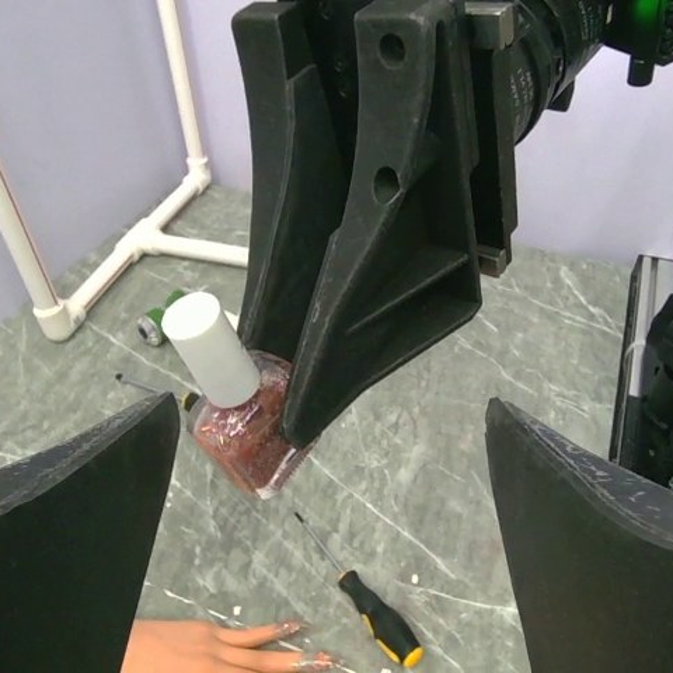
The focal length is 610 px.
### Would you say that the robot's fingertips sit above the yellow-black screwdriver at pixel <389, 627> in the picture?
Yes.

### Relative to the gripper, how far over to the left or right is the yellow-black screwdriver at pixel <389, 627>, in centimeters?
right 3

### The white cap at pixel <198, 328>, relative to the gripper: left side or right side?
left

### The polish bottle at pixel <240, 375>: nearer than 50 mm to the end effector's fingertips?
Yes.

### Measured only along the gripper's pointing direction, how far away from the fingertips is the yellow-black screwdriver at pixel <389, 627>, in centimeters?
3

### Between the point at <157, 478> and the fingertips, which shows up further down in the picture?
The point at <157, 478>.

